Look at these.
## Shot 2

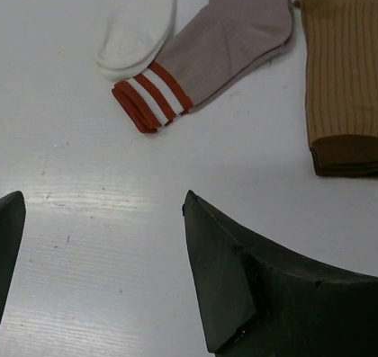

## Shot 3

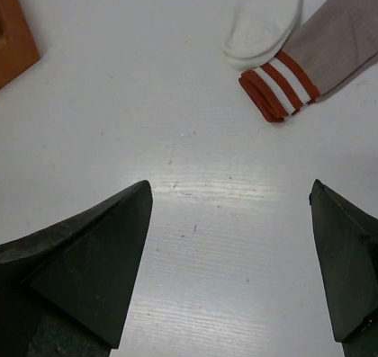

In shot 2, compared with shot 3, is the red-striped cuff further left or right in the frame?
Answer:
left
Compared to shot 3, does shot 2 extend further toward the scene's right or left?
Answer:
right
